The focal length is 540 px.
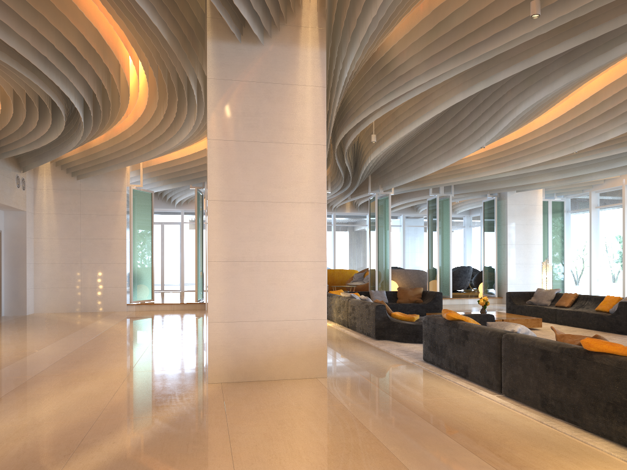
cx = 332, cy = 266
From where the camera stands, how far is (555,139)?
1105 centimetres

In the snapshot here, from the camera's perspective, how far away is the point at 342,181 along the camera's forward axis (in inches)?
603

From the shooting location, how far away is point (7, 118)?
32.6 ft

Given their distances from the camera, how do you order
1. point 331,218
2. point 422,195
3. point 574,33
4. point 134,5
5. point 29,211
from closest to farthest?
point 134,5
point 574,33
point 29,211
point 422,195
point 331,218

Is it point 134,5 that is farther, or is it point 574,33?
point 574,33

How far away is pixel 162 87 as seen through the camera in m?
9.30

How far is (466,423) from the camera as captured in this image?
162 inches

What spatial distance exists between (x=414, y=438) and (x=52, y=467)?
2.30m

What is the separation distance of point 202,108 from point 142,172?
23.0 ft

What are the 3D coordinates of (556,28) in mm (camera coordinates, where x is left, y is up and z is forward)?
(-2399, 2543, 5801)

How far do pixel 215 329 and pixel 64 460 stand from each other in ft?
7.64

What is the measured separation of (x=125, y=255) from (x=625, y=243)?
1397cm

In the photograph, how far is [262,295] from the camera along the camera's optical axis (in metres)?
5.68

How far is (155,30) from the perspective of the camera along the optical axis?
5.60m

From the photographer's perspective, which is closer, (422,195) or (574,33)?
(574,33)

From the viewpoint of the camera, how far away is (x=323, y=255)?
5.83m

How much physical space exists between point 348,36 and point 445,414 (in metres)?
3.99

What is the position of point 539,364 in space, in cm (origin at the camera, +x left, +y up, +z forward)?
(-166, -79, 436)

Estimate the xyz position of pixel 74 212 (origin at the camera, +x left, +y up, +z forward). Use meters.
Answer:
(6.83, 1.42, 14.39)

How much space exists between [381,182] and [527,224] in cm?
492

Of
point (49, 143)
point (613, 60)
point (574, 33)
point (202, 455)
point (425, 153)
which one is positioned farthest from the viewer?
point (425, 153)

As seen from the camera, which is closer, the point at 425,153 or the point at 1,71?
the point at 1,71

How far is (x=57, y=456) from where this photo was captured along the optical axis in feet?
11.3
